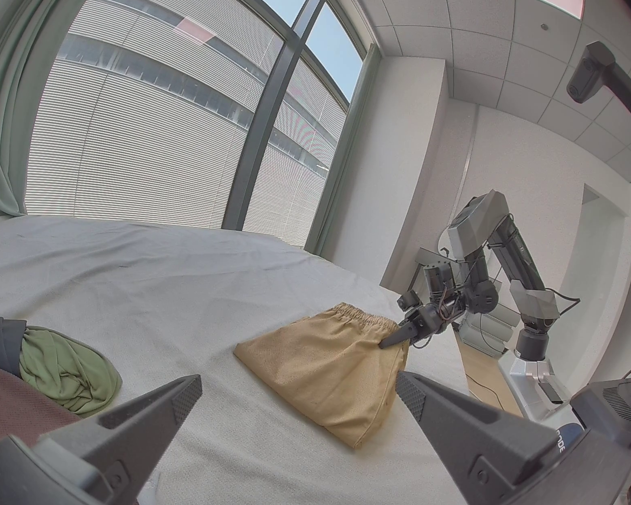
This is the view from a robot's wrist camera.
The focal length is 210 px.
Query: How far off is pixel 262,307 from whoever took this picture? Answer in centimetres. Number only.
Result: 49.8
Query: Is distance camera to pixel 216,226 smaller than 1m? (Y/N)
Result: N
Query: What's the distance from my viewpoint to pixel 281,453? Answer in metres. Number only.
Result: 0.173
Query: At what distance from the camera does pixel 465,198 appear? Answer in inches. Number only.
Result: 92.1
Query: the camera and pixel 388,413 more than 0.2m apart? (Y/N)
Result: Y
